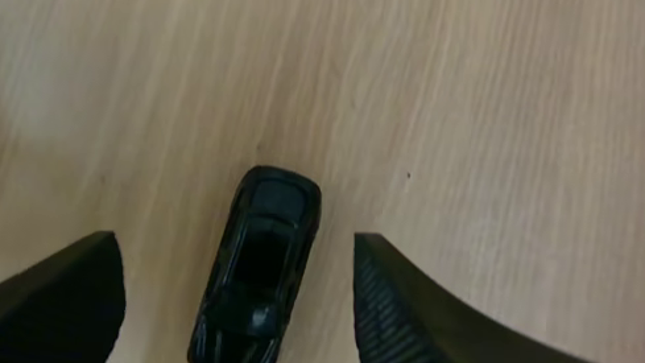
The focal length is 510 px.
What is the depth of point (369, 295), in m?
0.109
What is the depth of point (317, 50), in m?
0.184
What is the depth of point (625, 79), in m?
0.189
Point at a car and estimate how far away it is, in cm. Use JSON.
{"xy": [256, 276], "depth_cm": 15.3}
